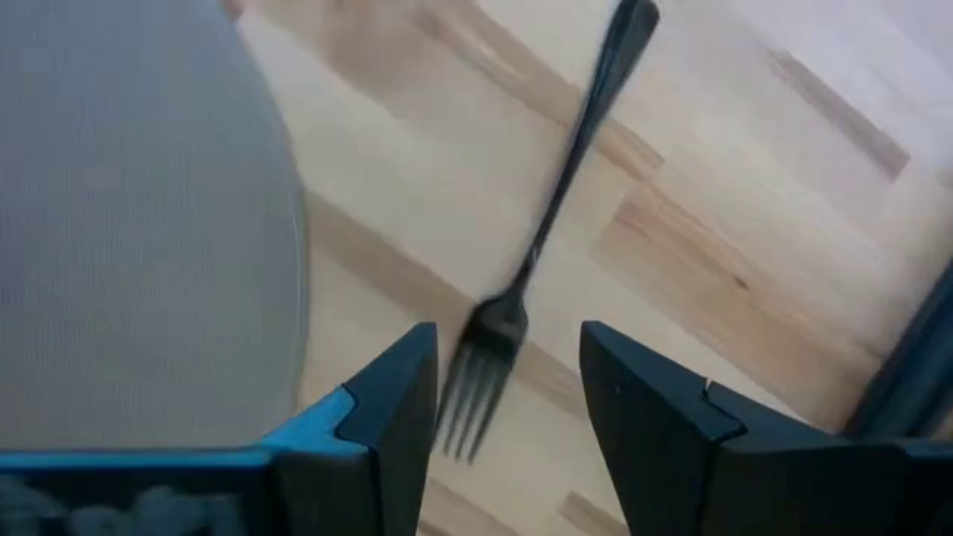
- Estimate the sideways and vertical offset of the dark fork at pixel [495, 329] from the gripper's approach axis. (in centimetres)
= left by 0.1 and down by 5.0
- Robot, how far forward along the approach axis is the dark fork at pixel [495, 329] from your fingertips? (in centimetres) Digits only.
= 10.1
